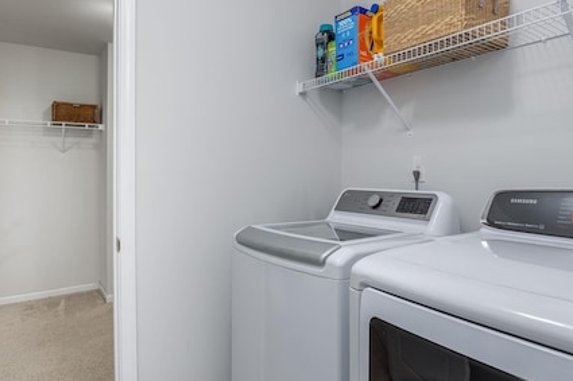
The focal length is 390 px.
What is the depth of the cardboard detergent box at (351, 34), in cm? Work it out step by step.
Endpoints: (353, 7), (353, 67)
Physical size ≈ 28.1 cm
Apparent size = 67 - 7 = 60 px
Distance = focal length · physical size / apparent size = 390 · 28.1 / 60 = 182.7 cm
